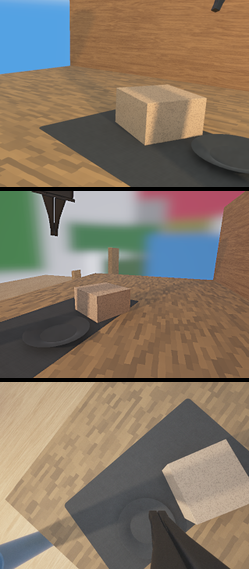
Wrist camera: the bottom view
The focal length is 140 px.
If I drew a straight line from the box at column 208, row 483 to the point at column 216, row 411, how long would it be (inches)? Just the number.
9.6
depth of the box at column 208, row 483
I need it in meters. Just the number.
0.295
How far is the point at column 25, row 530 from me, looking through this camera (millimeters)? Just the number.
1235
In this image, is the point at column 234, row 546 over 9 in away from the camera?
Yes
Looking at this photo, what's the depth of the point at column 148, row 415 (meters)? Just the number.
0.422
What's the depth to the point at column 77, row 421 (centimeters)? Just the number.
44.8
